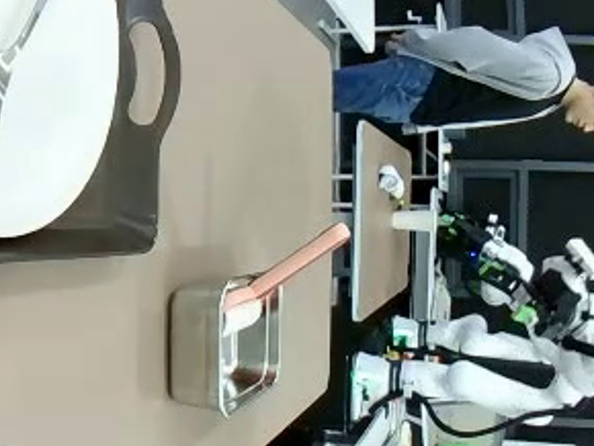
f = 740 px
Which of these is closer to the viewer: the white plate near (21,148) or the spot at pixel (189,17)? The white plate near (21,148)
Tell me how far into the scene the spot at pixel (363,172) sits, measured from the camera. Approximately 2.16 m
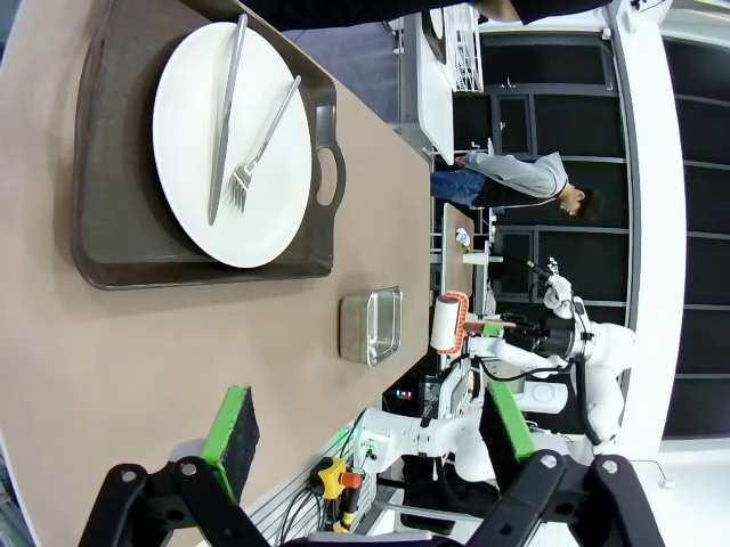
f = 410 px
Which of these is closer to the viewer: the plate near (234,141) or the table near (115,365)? The table
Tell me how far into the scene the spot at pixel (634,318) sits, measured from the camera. Approximately 3.96 m
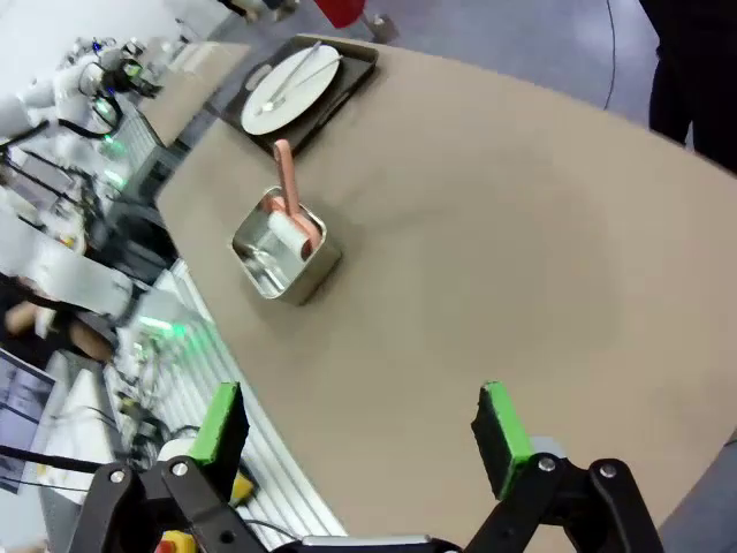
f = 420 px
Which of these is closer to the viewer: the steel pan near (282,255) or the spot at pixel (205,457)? The spot at pixel (205,457)
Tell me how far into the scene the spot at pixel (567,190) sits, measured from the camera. Approximately 0.45 m
